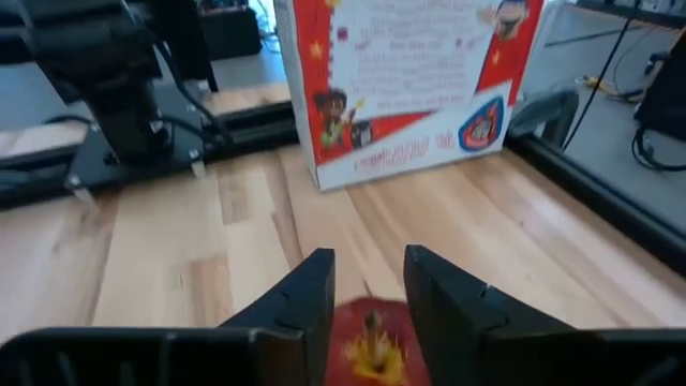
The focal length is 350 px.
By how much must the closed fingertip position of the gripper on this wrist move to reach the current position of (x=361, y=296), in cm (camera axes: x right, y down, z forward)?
(0.4, 5.0, 12.8)

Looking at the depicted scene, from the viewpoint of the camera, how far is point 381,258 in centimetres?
26.2

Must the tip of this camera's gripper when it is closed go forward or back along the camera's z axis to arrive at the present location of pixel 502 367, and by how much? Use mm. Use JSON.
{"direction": "back", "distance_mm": 54}

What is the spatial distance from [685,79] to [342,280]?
218.5cm

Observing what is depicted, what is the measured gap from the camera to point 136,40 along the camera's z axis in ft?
0.95

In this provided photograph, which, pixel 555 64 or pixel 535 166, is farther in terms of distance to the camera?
pixel 555 64

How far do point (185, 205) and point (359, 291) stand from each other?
0.604 ft

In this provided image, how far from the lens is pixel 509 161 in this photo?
348 millimetres

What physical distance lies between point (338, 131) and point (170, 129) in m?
0.20

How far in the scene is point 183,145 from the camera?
13.93 inches

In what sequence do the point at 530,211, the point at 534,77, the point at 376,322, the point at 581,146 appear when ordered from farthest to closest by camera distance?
the point at 534,77 > the point at 581,146 > the point at 530,211 > the point at 376,322

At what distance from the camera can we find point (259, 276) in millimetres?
256

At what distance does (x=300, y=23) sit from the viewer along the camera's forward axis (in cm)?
23.0

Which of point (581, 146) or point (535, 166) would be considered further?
point (581, 146)

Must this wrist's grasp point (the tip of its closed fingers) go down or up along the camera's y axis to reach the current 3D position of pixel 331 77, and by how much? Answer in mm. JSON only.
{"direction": "up", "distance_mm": 106}

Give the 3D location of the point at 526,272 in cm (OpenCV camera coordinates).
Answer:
(13.3, 5.5, 24.7)

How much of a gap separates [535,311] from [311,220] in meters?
0.24

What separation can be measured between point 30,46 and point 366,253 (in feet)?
0.99

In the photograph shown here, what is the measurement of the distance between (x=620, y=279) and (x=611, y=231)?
0.164 ft

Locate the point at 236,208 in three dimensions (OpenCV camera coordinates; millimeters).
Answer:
(-94, 12, 314)

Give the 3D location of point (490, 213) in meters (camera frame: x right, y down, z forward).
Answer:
(0.127, 0.016, 0.294)

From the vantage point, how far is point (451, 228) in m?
0.28

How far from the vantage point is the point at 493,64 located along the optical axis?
29.0 cm

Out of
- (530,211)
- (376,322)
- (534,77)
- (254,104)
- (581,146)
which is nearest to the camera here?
(376,322)

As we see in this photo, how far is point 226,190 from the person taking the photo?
335mm

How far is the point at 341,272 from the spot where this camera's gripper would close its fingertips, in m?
0.15
